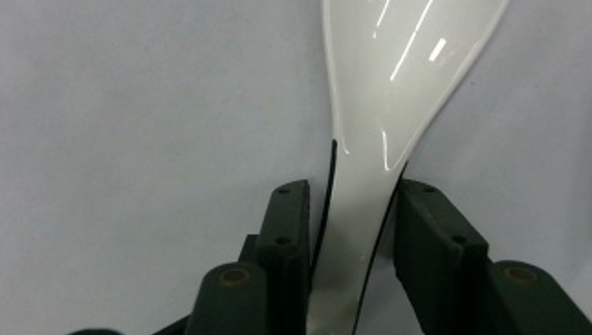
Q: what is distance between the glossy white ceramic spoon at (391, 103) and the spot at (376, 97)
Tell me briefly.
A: 0.004 metres
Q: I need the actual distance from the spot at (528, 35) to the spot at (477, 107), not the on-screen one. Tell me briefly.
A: Close to 0.022 metres.
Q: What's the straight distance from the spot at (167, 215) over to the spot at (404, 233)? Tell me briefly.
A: Roughly 0.064 metres in a straight line.
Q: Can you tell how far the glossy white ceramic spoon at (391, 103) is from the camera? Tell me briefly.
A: Roughly 0.092 metres.
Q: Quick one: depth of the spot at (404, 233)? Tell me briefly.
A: The camera is 0.088 metres from the spot at (404, 233).
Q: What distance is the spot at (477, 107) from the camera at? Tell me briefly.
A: That's 0.104 metres.
